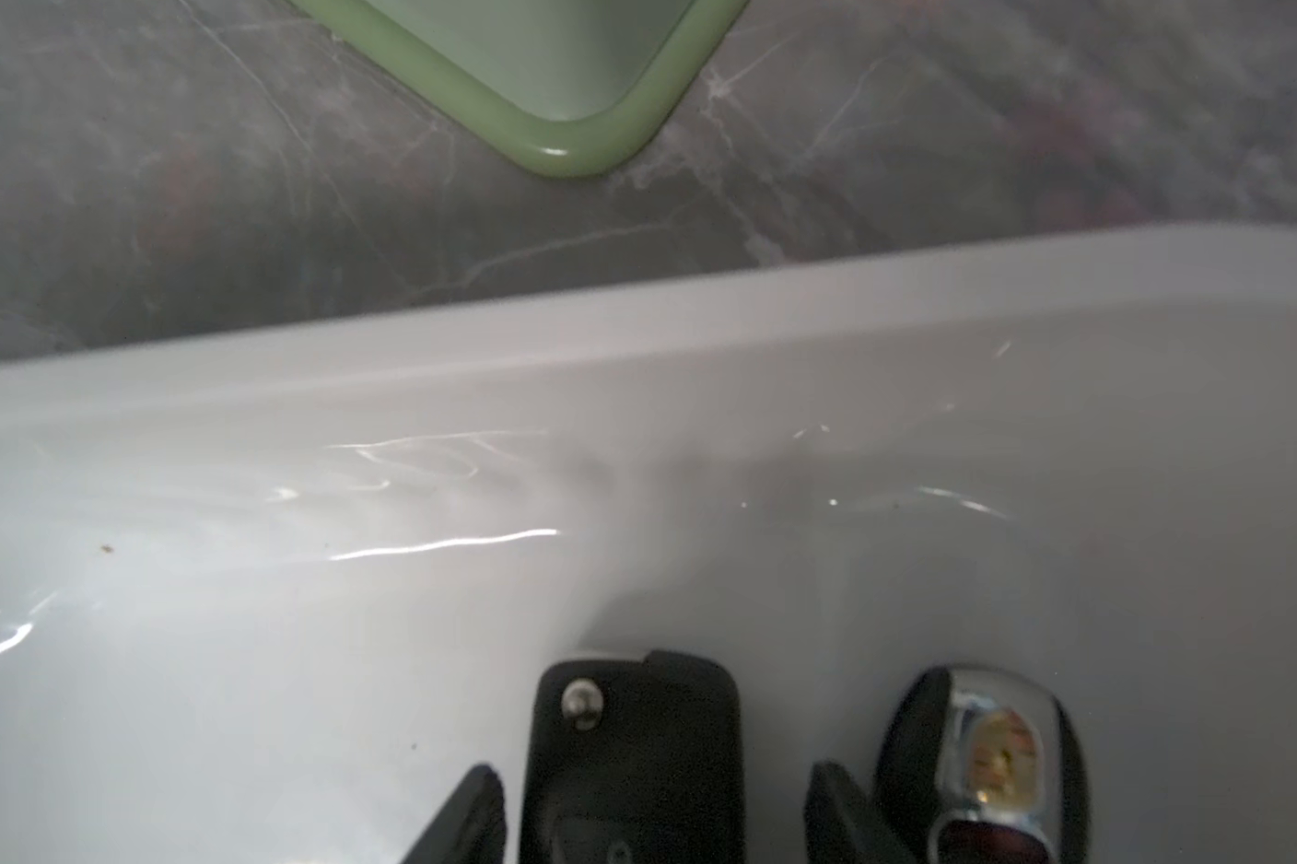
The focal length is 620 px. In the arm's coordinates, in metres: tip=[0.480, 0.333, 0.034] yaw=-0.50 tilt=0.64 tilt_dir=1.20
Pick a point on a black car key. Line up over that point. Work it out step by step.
Black car key: at (632, 827)
Spot straight below the gripper: (637, 801)
Error right in the picture ≈ 0.000 m
Error up in the picture ≈ -0.001 m
Picture right, in the arm's axes = (cos(yaw), sin(yaw)) = (cos(-0.50), sin(-0.50)) = (0.878, -0.479)
Picture up, in the arm's axes = (-sin(yaw), cos(yaw)) = (0.479, 0.878)
Move = error right × picture right + error up × picture up = 0.000 × (0.878, -0.479) + (-0.001) × (0.479, 0.878) = (0.000, -0.001) m
Goal = tip + move = (0.480, 0.333) + (0.000, -0.001) = (0.480, 0.332) m
Distance to move = √(0.000² + (-0.001)²) = 0.001 m
Already lined up (within 0.02 m)? 0.001 < 0.02, so yes
